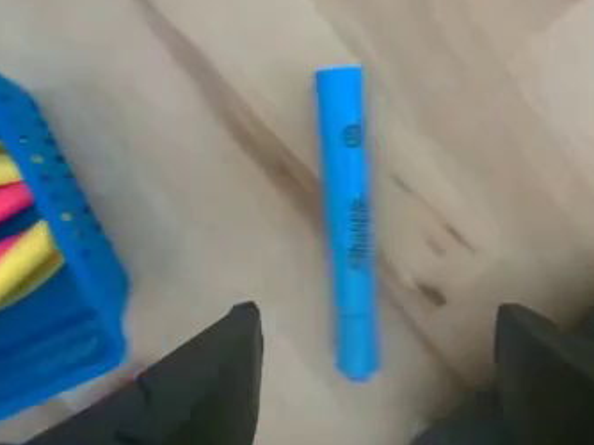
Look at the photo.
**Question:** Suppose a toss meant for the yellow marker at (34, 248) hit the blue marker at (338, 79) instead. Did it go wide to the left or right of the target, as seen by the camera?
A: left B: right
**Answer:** B

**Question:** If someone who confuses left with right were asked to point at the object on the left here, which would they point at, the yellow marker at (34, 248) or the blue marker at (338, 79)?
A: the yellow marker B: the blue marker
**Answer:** B

